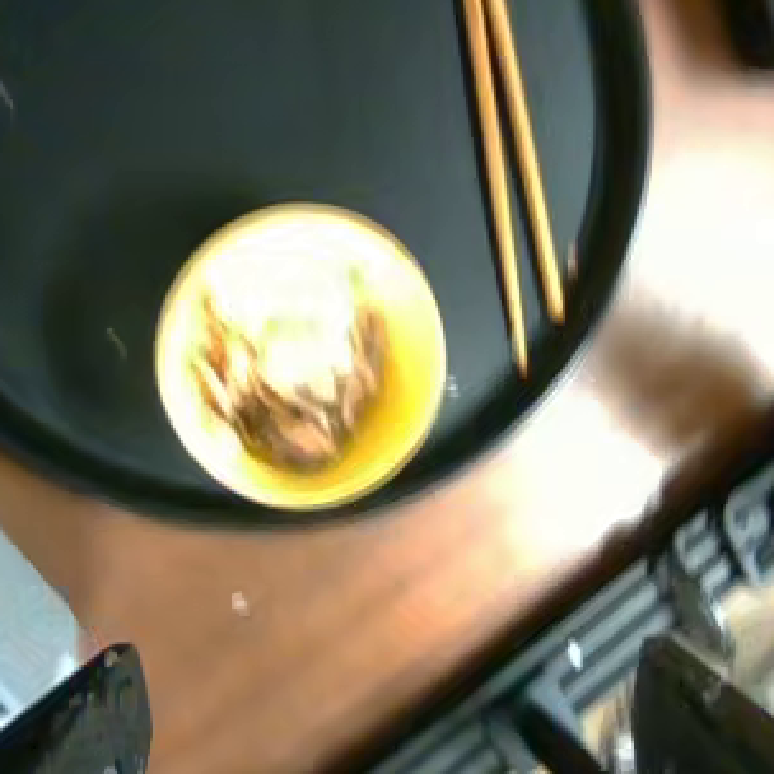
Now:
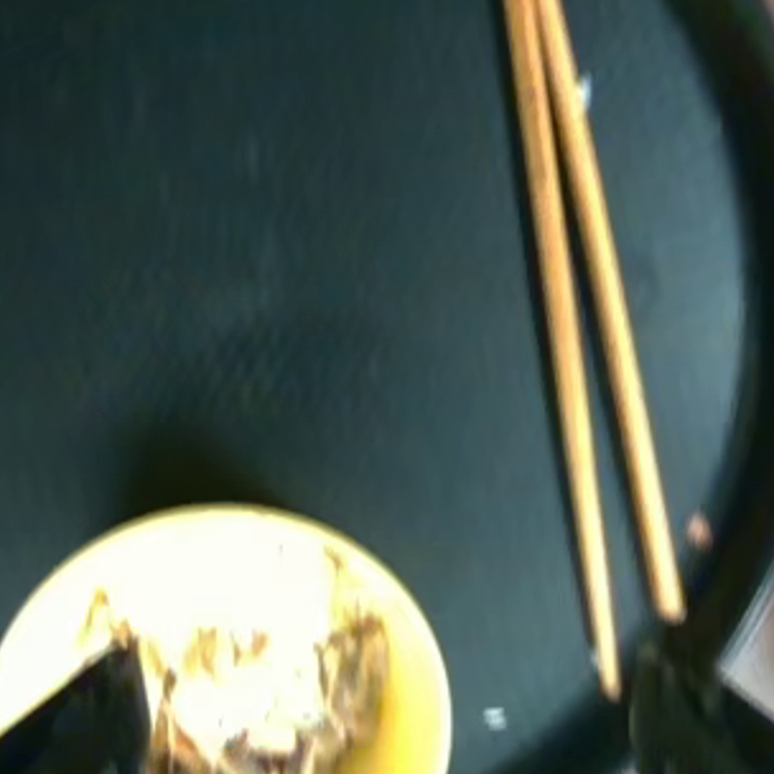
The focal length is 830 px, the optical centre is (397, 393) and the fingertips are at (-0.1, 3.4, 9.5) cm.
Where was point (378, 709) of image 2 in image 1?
[386, 367]
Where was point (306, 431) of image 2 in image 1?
[324, 188]
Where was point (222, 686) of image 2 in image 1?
[288, 353]
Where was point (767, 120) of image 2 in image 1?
out of view
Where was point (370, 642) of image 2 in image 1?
[380, 323]
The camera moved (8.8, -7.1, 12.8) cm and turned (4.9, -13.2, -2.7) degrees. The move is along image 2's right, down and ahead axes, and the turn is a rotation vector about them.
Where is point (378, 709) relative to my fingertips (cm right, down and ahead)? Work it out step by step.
In image 1: (386, 367)
Lens distortion: small
Corrected for the turn = (386, 367) rotated by (-4.9, 13.2, 2.7) degrees = (580, 443)
Parallax in y = 443 − 709 = -266 px
Pixels from centre = 443 − 393 = 50 px
Depth = (focal length × move down − pixels from centre × move ahead) ÷ parallax = (830 × (-7.1) − 50 × 12.8) ÷ (-266) = (-5893 − 640) ÷ (-266) = -6533 ÷ (-266) = 24.6 cm
Right of the camera = (x − centre x) × depth ÷ focal length = (378 − 397) × 24.6 ÷ 830 = -0.6 cm
Down from the camera = (y − centre y) × depth ÷ focal length = (709 − 393) × 24.6 ÷ 830 = 9.4 cm
From the fingertips = (right, down, depth) − fingertips = (-0.6, 9.4, 24.6) − (-0.1, 3.4, 9.5) = (-0.5, 6.0, 15.1) cm
Would the fingertips close on that exact spot? no
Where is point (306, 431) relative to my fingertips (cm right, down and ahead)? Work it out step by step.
In image 1: (324, 188)
Lens distortion: small
Corrected for the turn = (324, 188) rotated by (-4.9, 13.2, 2.7) degrees = (524, 262)
Parallax in x = 524 − 306 = 218 px
Pixels from centre = 524 − 397 = 127 px
Depth = (focal length × move right − pixels from centre × move ahead) ÷ parallax = (830 × 8.8 − 127 × 12.8) ÷ 218 = (7304 − 1625.6) ÷ 218 = 5678.4 ÷ 218 = 26.0 cm
Right of the camera = (x − centre x) × depth ÷ focal length = (306 − 397) × 26.0 ÷ 830 = -2.9 cm
Down from the camera = (y − centre y) × depth ÷ focal length = (431 − 393) × 26.0 ÷ 830 = 1.2 cm
From the fingertips = (right, down, depth) − fingertips = (-2.9, 1.2, 26.0) − (-0.1, 3.4, 9.5) = (-2.8, -2.2, 16.5) cm
Would the fingertips close on that exact spot? no
